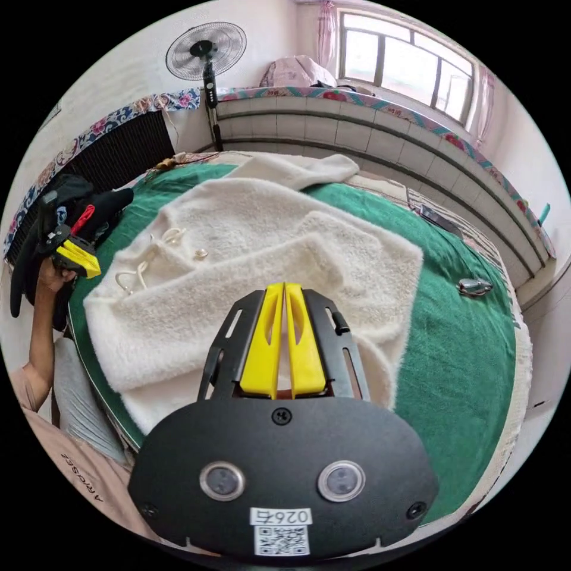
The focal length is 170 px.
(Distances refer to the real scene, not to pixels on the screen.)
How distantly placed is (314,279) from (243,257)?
12.7cm

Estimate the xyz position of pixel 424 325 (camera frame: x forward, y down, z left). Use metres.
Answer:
(0.225, 0.065, -0.238)

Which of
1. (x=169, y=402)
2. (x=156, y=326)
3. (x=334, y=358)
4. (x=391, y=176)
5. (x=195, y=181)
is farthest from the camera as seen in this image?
(x=391, y=176)

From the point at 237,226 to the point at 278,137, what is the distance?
1.159m

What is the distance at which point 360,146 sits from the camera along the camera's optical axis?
79.3 centimetres

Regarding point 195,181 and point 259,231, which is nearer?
point 259,231

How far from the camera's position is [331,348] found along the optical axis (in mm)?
73

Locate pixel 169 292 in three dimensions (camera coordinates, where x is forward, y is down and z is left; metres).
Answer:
(0.251, 0.008, 0.205)

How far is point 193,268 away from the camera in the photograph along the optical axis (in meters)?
0.267

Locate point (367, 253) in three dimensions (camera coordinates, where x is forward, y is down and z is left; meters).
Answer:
(0.267, -0.061, -0.141)

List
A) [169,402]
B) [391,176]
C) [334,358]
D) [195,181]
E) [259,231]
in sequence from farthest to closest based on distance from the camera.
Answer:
[391,176] > [195,181] > [259,231] > [169,402] > [334,358]

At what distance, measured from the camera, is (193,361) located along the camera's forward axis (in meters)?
0.196

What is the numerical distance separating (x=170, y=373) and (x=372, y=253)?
374 mm

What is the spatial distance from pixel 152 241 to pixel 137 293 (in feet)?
0.385

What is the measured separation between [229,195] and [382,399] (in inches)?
17.80

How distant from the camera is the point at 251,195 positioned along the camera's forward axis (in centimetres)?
32.8

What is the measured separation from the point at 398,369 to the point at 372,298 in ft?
0.379

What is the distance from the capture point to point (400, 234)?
0.312m

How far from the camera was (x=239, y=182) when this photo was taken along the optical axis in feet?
1.104

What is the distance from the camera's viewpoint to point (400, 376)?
0.189 metres

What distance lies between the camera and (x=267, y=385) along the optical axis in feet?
0.197

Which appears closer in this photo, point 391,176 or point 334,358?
point 334,358

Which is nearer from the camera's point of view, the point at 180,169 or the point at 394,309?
the point at 394,309
